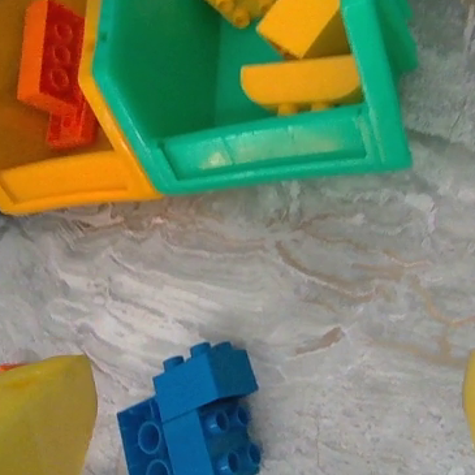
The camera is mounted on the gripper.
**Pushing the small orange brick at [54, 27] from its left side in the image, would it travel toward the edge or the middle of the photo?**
the middle

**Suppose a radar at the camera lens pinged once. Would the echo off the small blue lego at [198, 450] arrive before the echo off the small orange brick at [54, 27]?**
yes

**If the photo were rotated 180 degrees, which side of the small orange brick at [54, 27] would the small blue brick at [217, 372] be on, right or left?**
left

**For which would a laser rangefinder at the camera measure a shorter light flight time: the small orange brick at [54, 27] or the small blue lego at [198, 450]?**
the small blue lego

